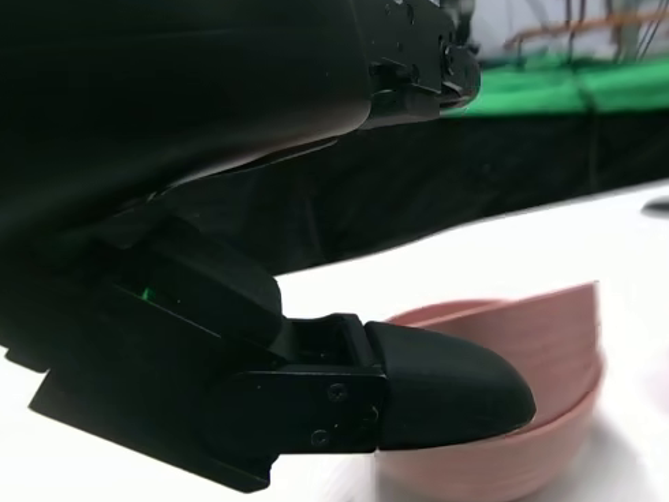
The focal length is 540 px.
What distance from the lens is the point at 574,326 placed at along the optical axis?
193mm

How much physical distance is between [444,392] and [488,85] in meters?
1.006

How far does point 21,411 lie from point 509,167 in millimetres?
787

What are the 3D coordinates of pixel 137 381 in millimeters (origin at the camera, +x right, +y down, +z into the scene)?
(-30, 20, 84)

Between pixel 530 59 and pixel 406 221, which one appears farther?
pixel 530 59

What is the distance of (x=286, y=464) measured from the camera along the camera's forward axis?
288 millimetres

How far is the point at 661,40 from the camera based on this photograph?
1220 mm

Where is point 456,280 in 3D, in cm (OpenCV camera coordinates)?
(10.9, 2.6, 47.6)

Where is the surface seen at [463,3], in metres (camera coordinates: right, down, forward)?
(0.320, -0.615, 1.323)

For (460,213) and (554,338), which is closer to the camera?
(554,338)

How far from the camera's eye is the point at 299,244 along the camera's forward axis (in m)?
1.024

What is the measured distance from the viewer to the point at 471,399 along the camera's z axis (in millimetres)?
106

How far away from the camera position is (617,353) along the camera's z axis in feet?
1.053

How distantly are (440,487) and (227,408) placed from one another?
0.152 metres

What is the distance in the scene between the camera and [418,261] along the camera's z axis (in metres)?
0.538

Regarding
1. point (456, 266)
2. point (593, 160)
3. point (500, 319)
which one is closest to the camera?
point (500, 319)

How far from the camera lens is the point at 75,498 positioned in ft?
0.961

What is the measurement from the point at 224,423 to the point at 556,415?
0.154 meters

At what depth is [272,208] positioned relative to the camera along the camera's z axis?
994 mm

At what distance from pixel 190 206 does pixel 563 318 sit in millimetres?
827

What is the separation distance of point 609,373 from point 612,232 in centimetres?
25.4

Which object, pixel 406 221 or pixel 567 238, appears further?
pixel 406 221

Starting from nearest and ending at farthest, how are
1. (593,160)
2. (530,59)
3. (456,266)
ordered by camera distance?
(456,266) < (593,160) < (530,59)
